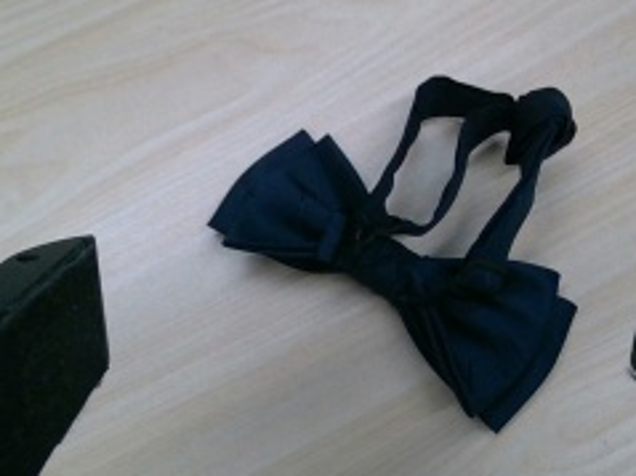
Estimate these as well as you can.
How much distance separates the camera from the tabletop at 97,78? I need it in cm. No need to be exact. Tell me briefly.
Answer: Seen from the camera, the tabletop at 97,78 lies at a depth of 23 cm.
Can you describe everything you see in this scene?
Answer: A dark navy bow tie with its neck strap lies on a pale surface with a wood-grain look. A black gripper finger comes in from the lower left, and a small bit of something dark shows at the right edge.
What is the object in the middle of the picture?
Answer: It is a dark navy bow tie with a strap.
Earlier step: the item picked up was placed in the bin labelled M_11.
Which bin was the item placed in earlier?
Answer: It was placed in bin M_11.
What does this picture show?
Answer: It shows a dark blue bow tie lying on a light wood-grain surface, with part of a black gripper at the left edge.
